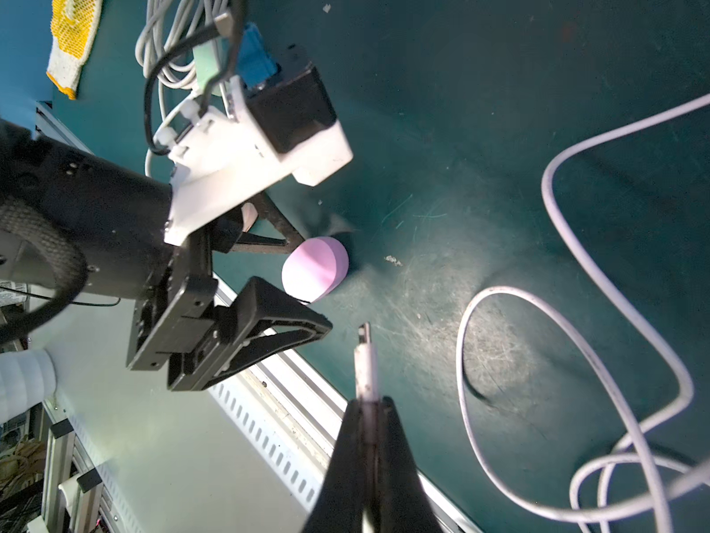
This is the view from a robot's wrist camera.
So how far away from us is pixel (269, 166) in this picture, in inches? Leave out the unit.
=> 5
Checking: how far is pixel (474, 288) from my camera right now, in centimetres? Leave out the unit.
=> 20
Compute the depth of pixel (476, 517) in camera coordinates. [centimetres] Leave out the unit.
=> 22
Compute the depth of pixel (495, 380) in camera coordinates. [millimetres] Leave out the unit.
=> 203
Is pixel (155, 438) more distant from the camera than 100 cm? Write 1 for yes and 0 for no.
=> 0
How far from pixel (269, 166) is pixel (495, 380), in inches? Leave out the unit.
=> 7
